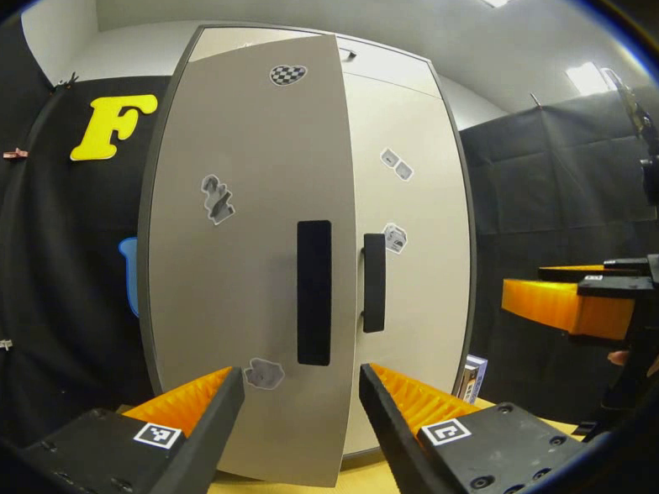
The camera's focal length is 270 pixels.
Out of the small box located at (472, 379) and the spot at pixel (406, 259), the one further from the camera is the small box located at (472, 379).
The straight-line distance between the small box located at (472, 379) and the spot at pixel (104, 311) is 107.7cm.
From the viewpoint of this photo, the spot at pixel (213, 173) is 24.0cm away.
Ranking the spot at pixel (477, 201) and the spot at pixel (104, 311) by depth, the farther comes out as the spot at pixel (477, 201).
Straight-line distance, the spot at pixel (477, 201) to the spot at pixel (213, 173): 117.6cm.
